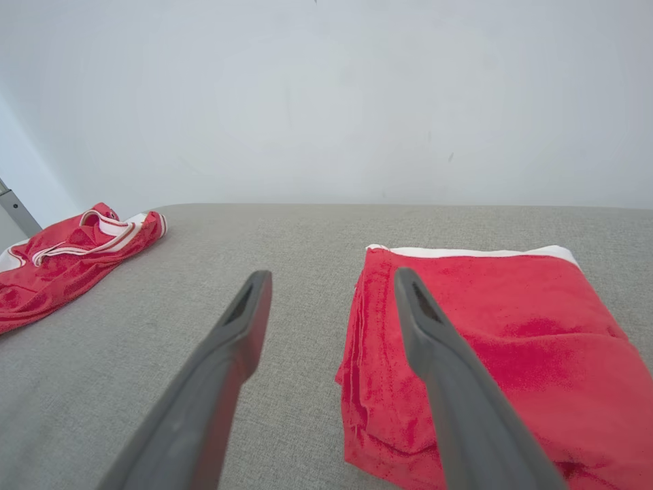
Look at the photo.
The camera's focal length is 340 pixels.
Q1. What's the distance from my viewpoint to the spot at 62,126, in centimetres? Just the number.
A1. 89.6

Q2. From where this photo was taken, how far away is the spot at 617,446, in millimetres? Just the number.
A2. 106

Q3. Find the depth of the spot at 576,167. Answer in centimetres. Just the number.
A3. 46.6

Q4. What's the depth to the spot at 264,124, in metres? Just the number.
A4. 0.650

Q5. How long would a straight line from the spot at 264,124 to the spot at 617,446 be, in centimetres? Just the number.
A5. 65.9

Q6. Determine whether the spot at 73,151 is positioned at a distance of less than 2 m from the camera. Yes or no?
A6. Yes

